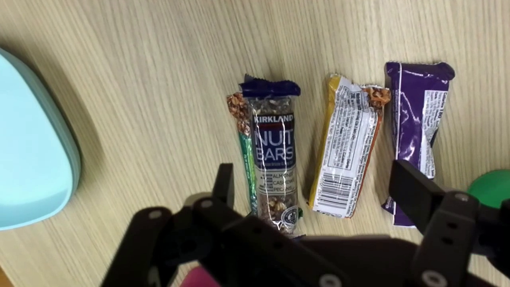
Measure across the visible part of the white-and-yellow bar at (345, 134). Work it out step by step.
Actual size ≈ 11.6 cm
Edge pixels: (324, 212), (360, 85)
Apparent size = √((360 − 324)² + (212 − 85)²) = 132 px
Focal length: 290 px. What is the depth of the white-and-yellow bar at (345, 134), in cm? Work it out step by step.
Distance = focal length × actual size / apparent size = 290 × 11.6 / 132 = 25.5 cm
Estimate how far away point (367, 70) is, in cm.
24.1
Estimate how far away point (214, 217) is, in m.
0.107
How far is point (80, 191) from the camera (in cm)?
31.9
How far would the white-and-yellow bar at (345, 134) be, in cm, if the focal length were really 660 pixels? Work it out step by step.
Distance = focal length × actual size / apparent size = 660 × 11.6 / 132 = 58.0 cm
